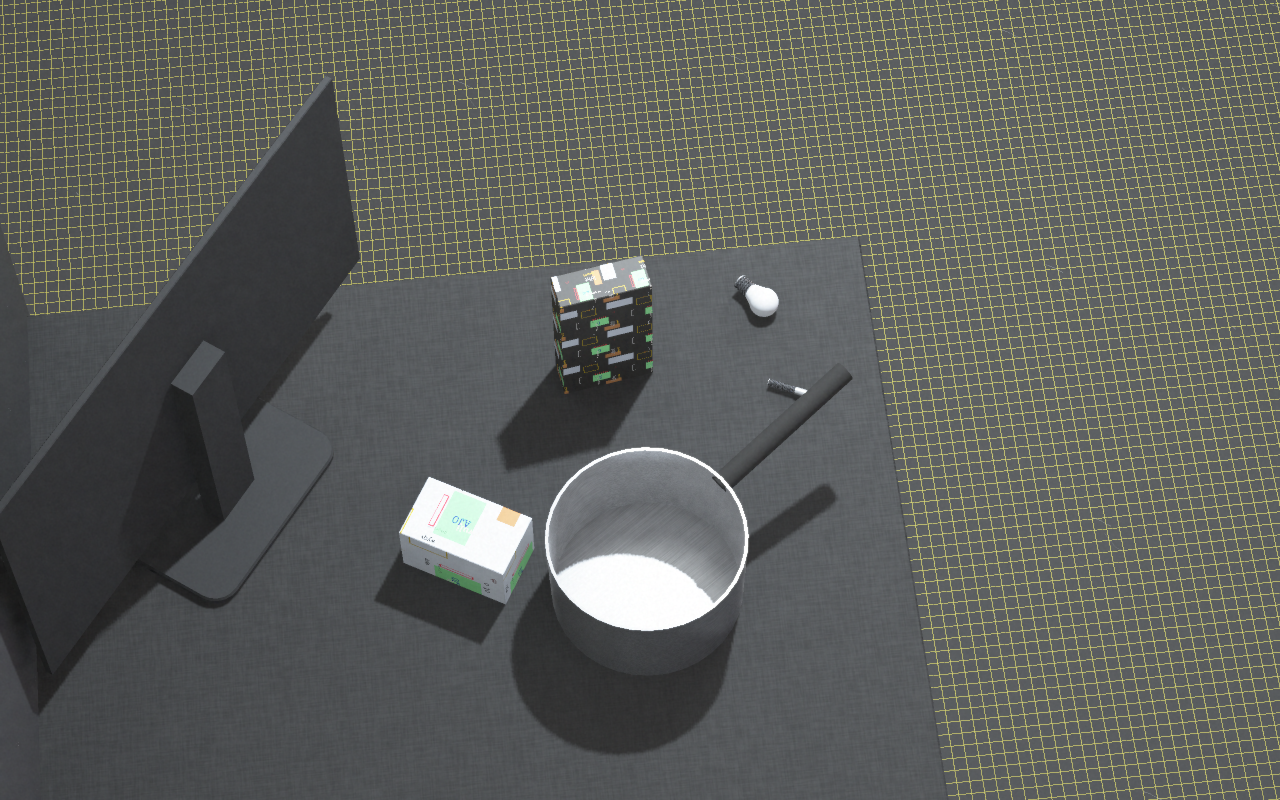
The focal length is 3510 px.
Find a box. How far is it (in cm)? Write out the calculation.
Pixel: (602, 324)
Edges: (554, 336), (651, 313)
Apparent size = √((651 - 554)² + (336 - 313)²) = 100 px
Actual size ≈ 10.1 cm
Depth = focal length · actual size / apparent size = 3510 · 10.1 / 100 = 354.5 cm
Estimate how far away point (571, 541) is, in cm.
357.2
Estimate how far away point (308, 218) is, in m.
3.470
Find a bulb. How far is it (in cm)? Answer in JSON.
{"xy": [758, 297], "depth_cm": 367.7}
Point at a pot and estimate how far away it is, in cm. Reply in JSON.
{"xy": [659, 548], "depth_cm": 356.8}
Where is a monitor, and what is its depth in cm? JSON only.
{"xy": [192, 407], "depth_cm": 336.8}
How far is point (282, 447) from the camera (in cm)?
361.9
